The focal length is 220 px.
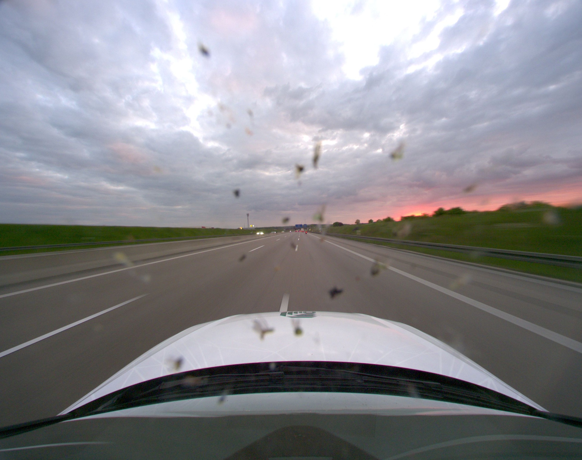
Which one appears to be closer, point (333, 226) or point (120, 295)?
point (120, 295)

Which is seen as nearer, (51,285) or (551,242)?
(51,285)

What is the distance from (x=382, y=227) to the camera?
27876mm

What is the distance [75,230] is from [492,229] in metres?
47.0

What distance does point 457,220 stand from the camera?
15.7 meters

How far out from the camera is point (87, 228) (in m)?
34.4

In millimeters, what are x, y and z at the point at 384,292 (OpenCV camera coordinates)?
(2077, 1470, 5056)

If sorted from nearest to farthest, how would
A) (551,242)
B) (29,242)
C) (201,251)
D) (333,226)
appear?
1. (551,242)
2. (201,251)
3. (29,242)
4. (333,226)

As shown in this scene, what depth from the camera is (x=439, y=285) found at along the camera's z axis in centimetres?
563

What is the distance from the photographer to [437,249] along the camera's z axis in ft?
41.3

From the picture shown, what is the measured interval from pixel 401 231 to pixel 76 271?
23732mm

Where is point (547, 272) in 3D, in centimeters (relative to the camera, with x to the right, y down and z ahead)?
(749, 128, 646)

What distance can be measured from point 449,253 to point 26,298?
15.5m

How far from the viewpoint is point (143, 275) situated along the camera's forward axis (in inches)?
299

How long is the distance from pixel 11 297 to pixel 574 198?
20301 mm

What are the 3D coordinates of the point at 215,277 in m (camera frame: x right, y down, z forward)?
(-2.63, 1.59, 7.23)

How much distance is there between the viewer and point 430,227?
57.9 ft

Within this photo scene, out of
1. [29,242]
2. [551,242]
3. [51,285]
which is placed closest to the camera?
[51,285]

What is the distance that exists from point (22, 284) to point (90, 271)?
1941 millimetres

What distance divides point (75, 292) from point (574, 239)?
15990mm

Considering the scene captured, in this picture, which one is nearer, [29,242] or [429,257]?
[429,257]

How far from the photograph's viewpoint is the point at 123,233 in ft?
129

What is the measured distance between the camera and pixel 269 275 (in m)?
7.27
